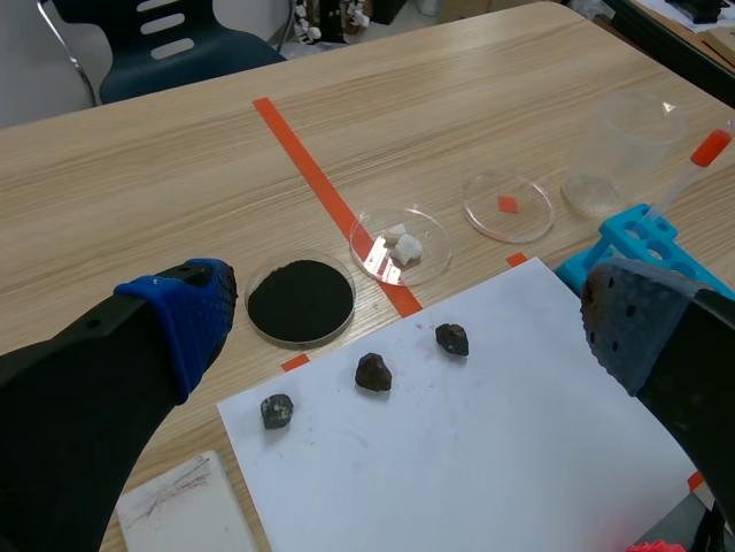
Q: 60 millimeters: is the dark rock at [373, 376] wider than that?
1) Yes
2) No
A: 2
